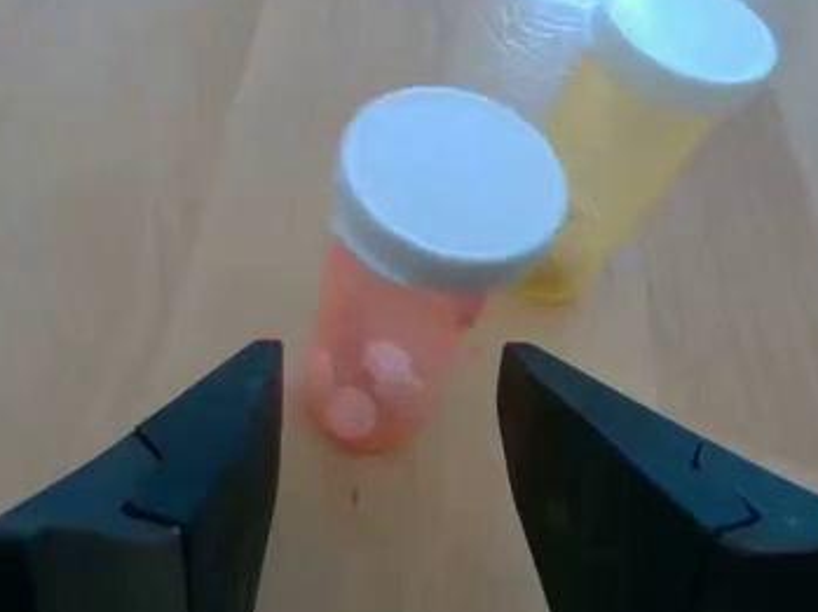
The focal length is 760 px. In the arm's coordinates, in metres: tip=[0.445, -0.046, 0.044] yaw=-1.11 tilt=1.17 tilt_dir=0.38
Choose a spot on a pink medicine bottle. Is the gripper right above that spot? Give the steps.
Pink medicine bottle: pixel (387, 343)
Spot straight below the gripper: (394, 382)
Gap right in the image ≈ -0.002 m
Gap up in the image ≈ 0.000 m
Image right, in the arm's axes = (cos(yaw), sin(yaw)) = (cos(-1.11), sin(-1.11)) = (0.445, -0.896)
Image up, in the arm's axes = (-sin(yaw), cos(yaw)) = (0.896, 0.445)
Move = gap right · image right + gap up · image up = -0.002 · (0.445, -0.896) + 0.000 · (0.896, 0.445) = (-0.001, 0.002) m
Goal = tip + move = (0.445, -0.046) + (-0.001, 0.002) = (0.444, -0.044) m
Length of the move = √((-0.001)² + 0.002²) = 0.002 m
Lined up (within 0.02 m)? 0.002 < 0.02, so yes
